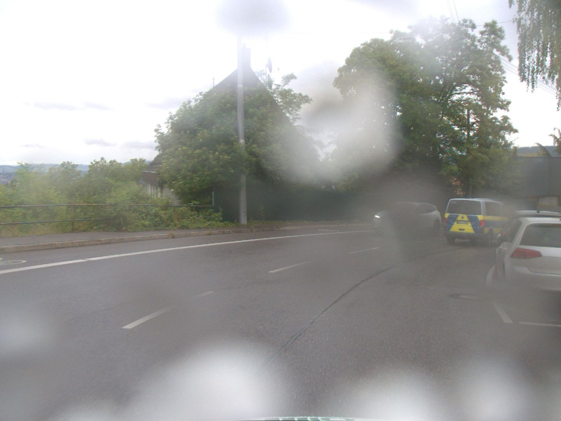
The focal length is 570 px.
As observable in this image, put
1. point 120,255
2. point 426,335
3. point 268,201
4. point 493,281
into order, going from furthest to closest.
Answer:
point 268,201 > point 120,255 > point 493,281 > point 426,335

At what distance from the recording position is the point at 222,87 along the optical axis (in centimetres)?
3554

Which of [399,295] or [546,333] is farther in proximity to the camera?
[399,295]

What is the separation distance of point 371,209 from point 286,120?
36.5 feet

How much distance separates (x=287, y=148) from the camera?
27931mm

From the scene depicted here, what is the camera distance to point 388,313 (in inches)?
324

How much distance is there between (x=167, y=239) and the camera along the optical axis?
1832cm

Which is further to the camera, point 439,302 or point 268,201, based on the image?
point 268,201

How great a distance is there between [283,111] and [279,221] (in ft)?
19.4

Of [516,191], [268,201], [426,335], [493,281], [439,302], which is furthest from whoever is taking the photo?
[516,191]

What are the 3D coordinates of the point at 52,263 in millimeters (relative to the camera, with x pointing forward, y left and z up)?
(11977, 4832, -1070)

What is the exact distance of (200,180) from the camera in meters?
24.8

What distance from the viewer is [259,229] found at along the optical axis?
25.0 metres

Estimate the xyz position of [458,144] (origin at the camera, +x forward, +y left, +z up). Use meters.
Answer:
(40.29, -12.64, 4.50)

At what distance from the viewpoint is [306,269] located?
1304 centimetres

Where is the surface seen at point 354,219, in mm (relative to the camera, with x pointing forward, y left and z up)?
(35483, -4623, -513)

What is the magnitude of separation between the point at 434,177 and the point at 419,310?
3411 cm

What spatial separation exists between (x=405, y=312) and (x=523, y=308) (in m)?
2.13

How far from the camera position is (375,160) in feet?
132

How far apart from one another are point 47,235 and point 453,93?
34.2 m

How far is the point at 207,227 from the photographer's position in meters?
23.6

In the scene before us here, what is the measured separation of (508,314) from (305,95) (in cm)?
2147

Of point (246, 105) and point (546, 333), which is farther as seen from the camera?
point (246, 105)
